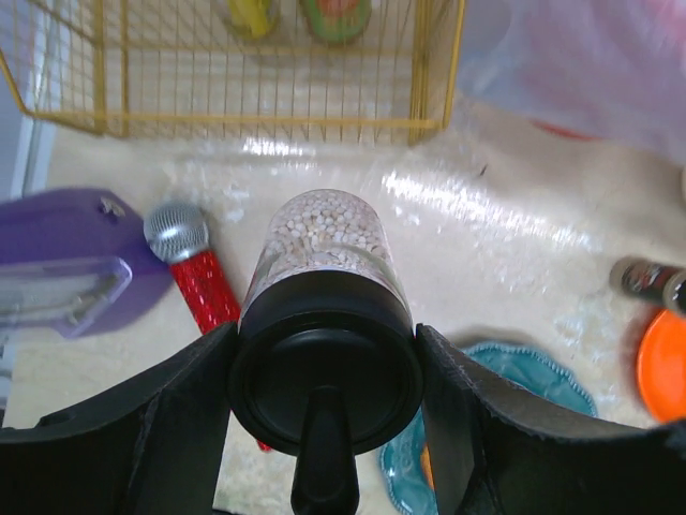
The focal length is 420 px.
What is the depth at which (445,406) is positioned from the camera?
104 millimetres

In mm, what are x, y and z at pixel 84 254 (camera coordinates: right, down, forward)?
(-186, -4, 289)

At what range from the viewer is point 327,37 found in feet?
1.03

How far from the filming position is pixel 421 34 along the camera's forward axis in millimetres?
344

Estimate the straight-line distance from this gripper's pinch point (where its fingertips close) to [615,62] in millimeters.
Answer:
154

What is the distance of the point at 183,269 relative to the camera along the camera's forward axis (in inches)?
13.34

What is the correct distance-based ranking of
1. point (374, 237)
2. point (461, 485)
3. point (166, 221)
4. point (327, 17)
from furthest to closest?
1. point (166, 221)
2. point (327, 17)
3. point (374, 237)
4. point (461, 485)

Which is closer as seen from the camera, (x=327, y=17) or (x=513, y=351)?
(x=327, y=17)

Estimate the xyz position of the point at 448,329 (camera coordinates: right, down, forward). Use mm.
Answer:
(92, 64, 388)

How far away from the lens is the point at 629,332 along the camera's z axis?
38.8cm

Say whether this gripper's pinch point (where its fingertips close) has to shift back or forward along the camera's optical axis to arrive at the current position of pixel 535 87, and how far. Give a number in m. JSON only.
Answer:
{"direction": "forward", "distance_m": 0.080}

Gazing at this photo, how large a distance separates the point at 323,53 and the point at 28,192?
294 millimetres

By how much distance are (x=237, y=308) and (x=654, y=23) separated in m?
0.32

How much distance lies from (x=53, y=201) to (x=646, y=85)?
36.1 centimetres

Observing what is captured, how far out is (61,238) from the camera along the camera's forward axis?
28.3cm

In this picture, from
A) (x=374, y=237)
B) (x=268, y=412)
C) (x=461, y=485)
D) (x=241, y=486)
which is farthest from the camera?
(x=241, y=486)

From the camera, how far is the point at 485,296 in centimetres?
38.4

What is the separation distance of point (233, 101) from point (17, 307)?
8.85 inches

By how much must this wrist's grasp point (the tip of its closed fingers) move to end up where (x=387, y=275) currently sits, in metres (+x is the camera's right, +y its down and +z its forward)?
(0.022, -0.019, 0.005)

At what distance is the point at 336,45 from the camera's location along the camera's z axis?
348 millimetres

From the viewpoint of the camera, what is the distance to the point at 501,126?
365 mm

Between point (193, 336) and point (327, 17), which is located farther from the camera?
point (193, 336)

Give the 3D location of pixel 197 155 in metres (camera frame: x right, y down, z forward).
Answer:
(-0.135, -0.094, 0.368)

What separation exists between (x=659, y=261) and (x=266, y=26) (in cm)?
39.3

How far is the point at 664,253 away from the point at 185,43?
0.47 m

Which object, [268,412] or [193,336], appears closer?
[268,412]

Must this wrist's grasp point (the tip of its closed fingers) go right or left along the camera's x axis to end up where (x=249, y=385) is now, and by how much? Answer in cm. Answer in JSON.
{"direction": "left", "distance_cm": 2.3}
